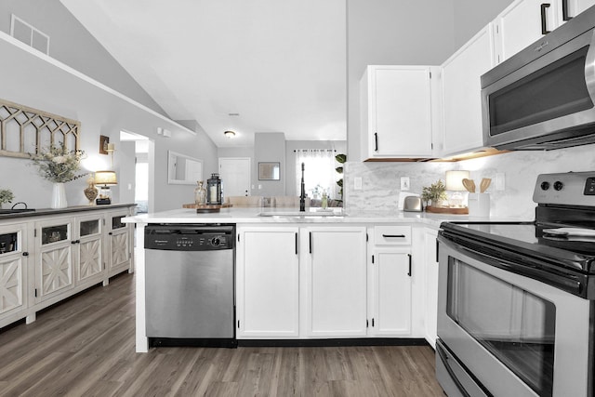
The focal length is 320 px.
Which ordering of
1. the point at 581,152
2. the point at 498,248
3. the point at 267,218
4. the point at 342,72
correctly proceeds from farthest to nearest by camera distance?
the point at 342,72, the point at 267,218, the point at 581,152, the point at 498,248

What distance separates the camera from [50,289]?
2898mm

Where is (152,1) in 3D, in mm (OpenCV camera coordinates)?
(-2020, -2754, 4500)

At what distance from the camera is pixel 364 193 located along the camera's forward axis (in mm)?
2852

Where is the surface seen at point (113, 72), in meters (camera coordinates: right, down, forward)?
(-3.14, -2.16, 5.50)

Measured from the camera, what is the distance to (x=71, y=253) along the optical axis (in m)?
3.16

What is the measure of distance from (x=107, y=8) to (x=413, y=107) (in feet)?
15.3

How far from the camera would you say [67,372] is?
1924 mm

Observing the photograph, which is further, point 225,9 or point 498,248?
point 225,9

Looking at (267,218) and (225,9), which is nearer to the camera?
(267,218)

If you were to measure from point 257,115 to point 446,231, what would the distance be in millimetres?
6913

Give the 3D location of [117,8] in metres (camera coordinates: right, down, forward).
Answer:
(-2.59, -2.73, 4.63)

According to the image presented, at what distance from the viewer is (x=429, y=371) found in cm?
193

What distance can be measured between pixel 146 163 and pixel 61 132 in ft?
21.3

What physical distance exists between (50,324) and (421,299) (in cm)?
293

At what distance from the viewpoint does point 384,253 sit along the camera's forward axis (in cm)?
220

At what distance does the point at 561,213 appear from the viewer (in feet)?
4.72

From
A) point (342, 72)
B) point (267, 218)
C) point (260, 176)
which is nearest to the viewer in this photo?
point (267, 218)

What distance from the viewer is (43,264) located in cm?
282

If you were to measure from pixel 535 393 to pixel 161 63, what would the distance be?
21.5 feet

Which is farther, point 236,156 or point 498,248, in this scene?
point 236,156

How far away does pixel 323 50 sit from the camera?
5.36 m

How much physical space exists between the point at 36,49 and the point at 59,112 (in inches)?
27.2
